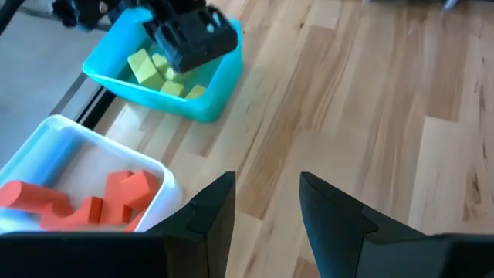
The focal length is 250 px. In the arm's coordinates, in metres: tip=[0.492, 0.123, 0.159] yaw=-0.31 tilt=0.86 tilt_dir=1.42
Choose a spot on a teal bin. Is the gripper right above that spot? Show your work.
Teal bin: pixel (217, 76)
Where the gripper would land: (289, 236)
Offset right in the picture ≈ -0.065 m
Offset up in the picture ≈ 0.166 m
Picture right, in the arm's axes = (cos(yaw), sin(yaw)) = (cos(-0.31), sin(-0.31)) = (0.952, -0.305)
Picture up, in the arm's axes = (-sin(yaw), cos(yaw)) = (0.305, 0.952)
Move = offset right * picture right + offset up * picture up = -0.065 * (0.952, -0.305) + 0.166 * (0.305, 0.952) = (-0.011, 0.178) m
New position = tip + move = (0.492, 0.123) + (-0.011, 0.178) = (0.481, 0.301) m
Length of the move = sqrt((-0.011)^2 + 0.178^2) = 0.178 m
Lined up (within 0.02 m)? 0.178 >= 0.02, so no
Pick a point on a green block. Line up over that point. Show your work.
Green block: pixel (150, 79)
Where the gripper would land: (289, 236)
Offset right in the picture ≈ -0.172 m
Offset up in the picture ≈ 0.204 m
Picture right, in the arm's axes = (cos(yaw), sin(yaw)) = (cos(-0.31), sin(-0.31)) = (0.952, -0.305)
Picture up, in the arm's axes = (-sin(yaw), cos(yaw)) = (0.305, 0.952)
Move = offset right * picture right + offset up * picture up = -0.172 * (0.952, -0.305) + 0.204 * (0.305, 0.952) = (-0.102, 0.247) m
New position = tip + move = (0.492, 0.123) + (-0.102, 0.247) = (0.390, 0.370) m
Length of the move = sqrt((-0.102)^2 + 0.247^2) = 0.267 m
Lined up before the move (within 0.02 m)? 0.267 >= 0.02, so no
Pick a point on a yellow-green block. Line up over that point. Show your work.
Yellow-green block: pixel (175, 89)
Where the gripper would land: (289, 236)
Offset right in the picture ≈ -0.130 m
Offset up in the picture ≈ 0.179 m
Picture right, in the arm's axes = (cos(yaw), sin(yaw)) = (cos(-0.31), sin(-0.31)) = (0.952, -0.305)
Picture up, in the arm's axes = (-sin(yaw), cos(yaw)) = (0.305, 0.952)
Move = offset right * picture right + offset up * picture up = -0.130 * (0.952, -0.305) + 0.179 * (0.305, 0.952) = (-0.069, 0.210) m
New position = tip + move = (0.492, 0.123) + (-0.069, 0.210) = (0.423, 0.333) m
Length of the move = sqrt((-0.069)^2 + 0.210^2) = 0.221 m
Lined up before the move (within 0.02 m)? 0.221 >= 0.02, so no
